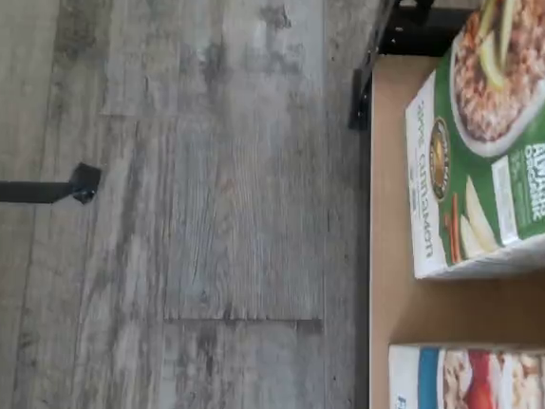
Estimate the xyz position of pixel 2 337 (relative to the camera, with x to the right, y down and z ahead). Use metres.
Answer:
(-0.221, 0.109, 0.477)

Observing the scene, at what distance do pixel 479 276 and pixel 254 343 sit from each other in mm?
192

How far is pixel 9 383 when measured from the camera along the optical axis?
46.8 centimetres

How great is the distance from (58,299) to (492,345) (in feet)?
1.189

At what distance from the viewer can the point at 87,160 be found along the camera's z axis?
51.3cm

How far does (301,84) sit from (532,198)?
0.330 metres

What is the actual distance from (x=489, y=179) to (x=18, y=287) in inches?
15.46

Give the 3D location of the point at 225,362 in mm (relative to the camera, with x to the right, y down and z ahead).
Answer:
(-38, 129, 467)

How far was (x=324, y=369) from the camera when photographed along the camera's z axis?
465 millimetres

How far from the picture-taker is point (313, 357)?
0.467 metres

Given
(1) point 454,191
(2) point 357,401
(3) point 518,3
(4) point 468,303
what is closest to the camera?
(3) point 518,3

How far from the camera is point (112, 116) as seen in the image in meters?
0.523

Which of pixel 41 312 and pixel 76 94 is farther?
pixel 76 94

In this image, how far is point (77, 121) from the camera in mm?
523

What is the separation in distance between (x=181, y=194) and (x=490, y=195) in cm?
30.0

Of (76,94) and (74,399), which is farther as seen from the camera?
(76,94)

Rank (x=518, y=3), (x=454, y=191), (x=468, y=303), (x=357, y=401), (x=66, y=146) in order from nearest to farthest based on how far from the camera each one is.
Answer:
1. (x=518, y=3)
2. (x=454, y=191)
3. (x=468, y=303)
4. (x=357, y=401)
5. (x=66, y=146)

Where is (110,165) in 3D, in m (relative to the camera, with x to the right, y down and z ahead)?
(-0.142, -0.034, 0.511)

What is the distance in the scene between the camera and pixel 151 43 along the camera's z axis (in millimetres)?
539

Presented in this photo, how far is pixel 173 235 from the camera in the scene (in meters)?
0.493

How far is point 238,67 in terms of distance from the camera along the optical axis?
53.1 cm

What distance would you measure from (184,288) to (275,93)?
19.2 cm

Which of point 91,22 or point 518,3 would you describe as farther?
point 91,22
